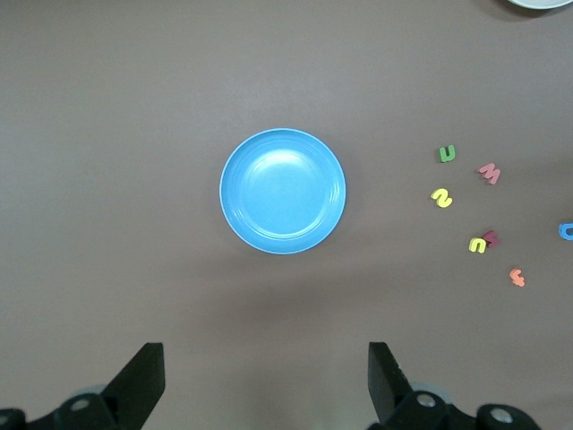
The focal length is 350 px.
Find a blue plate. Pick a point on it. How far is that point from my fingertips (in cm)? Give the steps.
Where the fingertips would meet: pixel (267, 350), depth ≈ 16.4 cm
Blue plate: pixel (283, 185), depth ≈ 56.0 cm
Ahead = object depth - fingertip depth = 56.0 - 16.4 = 39.6 cm
Right of the fingertips ≈ 0.1 cm
Down from the fingertips ≈ -11.6 cm
Distance = √(ahead² + right² + down²) = √(39.6² + 0.1² + (-11.6)²) = 41.3 cm
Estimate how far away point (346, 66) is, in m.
0.538
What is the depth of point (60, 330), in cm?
60.0
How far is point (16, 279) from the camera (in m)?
0.585
